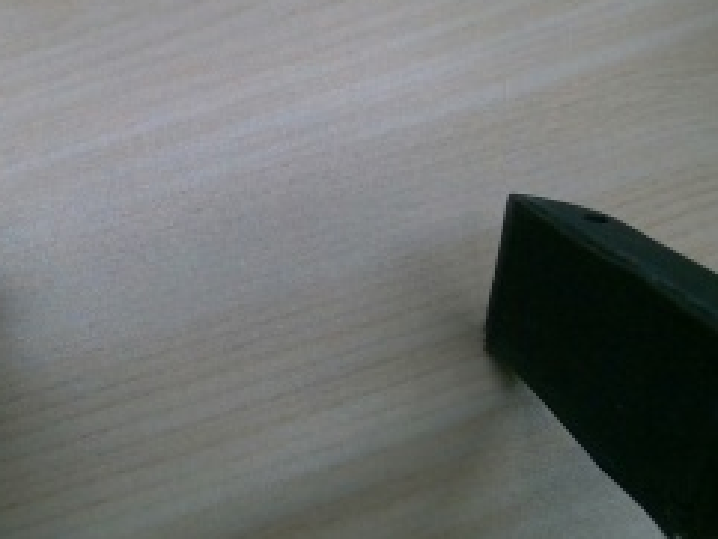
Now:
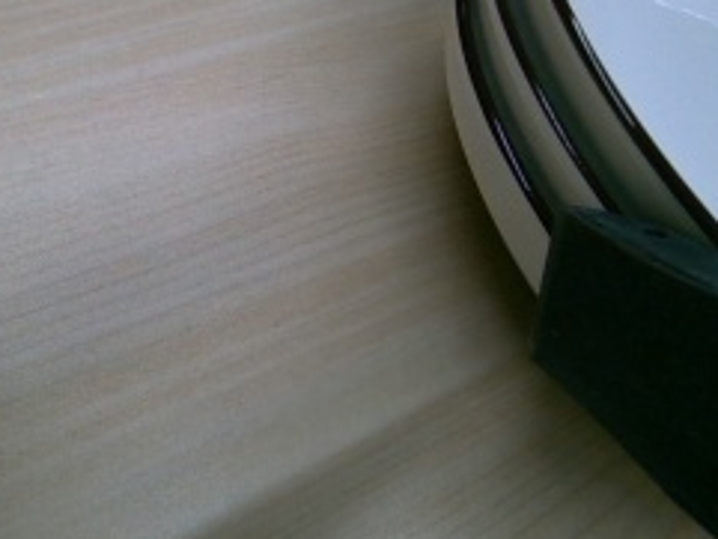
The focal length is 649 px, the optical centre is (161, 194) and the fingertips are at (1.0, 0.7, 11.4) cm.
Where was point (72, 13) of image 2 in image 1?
[421, 22]
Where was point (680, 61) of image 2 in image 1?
out of view
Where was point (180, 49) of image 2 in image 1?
[551, 59]
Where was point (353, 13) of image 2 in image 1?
out of view
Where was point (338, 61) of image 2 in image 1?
out of view
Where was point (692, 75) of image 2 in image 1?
out of view
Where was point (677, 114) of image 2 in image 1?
out of view
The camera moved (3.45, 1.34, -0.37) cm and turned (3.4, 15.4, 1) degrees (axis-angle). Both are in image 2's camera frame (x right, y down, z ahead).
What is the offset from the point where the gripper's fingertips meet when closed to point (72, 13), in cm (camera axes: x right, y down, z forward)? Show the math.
Same point in image 1: (421, 22)
Lens distortion: small
Without the rotation = (421, 22) rotated by (-3.4, -15.4, -1) degrees = (230, 70)
Parallax in x = 230 − 72 = 158 px
Pixels from centre = 230 − 161 = 69 px
Depth = (focal length × move right − pixels from centre × move ahead) / parallax = (649 × 3.45 − 69 × (-0.37)) / 158 = (2239.05 − (-25.53)) / 158 = 2264.58 / 158 = 14.3 cm
Right of the camera = (x − centre x) × depth / focal length = (72 − 161) × 14.3 / 649 = -2.0 cm
Down from the camera = (y − centre y) × depth / focal length = (13 − 194) × 14.3 / 649 = -4.0 cm
From the fingertips = (right, down, depth) − fingertips = (-2.0, -4.0, 14.3) − (1.0, 0.7, 11.4) = (-3.0, -4.7, 2.9) cm
Is that point where the fingertips would close? no
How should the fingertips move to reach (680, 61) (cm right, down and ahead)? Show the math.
Same point in image 1: out of view, so can't triangulate
Depth ≈ 16.3 cm
Right of the camera ≈ 13.2 cm
Down from the camera ≈ -3.4 cm
From the fingertips = (right, down, depth) − fingertips = (13.2, -3.4, 16.3) − (1.0, 0.7, 11.4) = (12.2, -4.1, 4.9) cm
Is that point where the fingertips would close? no
